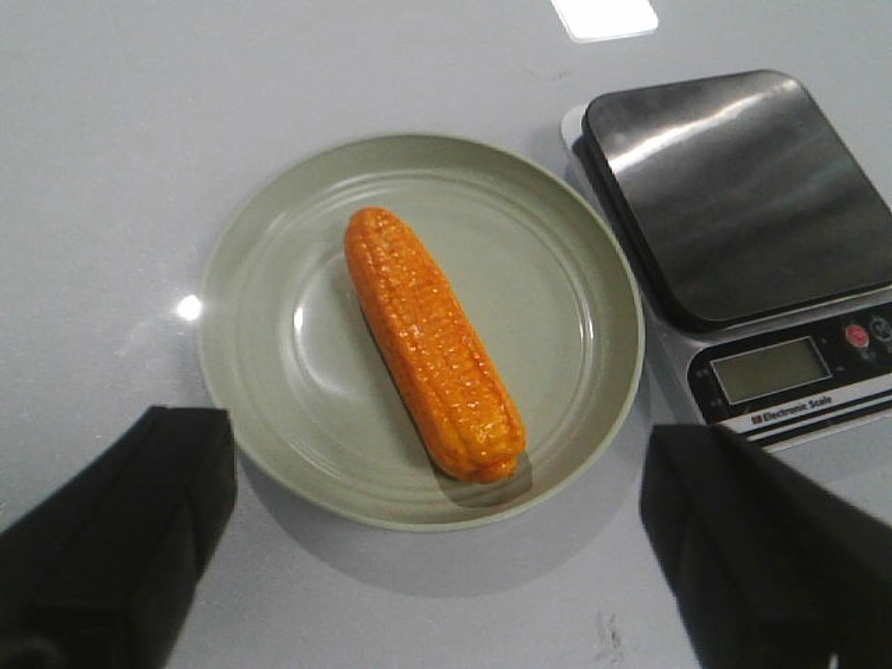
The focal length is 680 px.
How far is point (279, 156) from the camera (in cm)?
37.2
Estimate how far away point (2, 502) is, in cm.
27.7
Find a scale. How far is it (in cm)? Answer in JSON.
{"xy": [750, 223], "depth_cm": 33.7}
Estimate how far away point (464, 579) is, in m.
0.283
